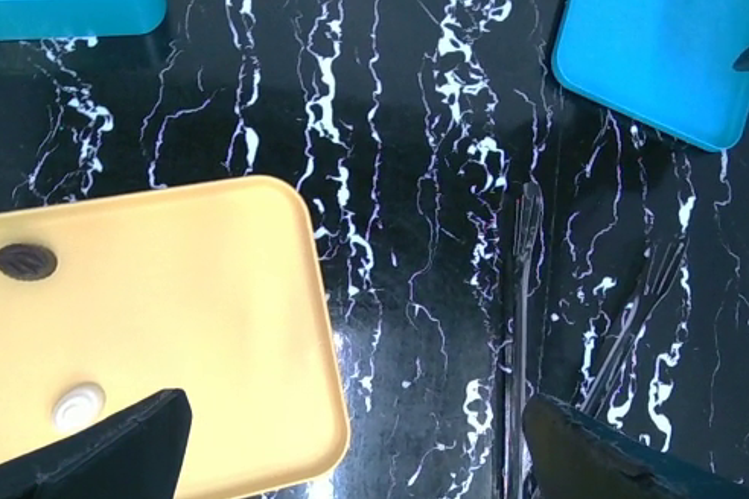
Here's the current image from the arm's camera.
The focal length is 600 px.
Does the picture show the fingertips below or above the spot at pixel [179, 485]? above
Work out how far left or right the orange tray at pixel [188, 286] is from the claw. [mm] 123 to the left
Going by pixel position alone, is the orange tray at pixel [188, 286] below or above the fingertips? above
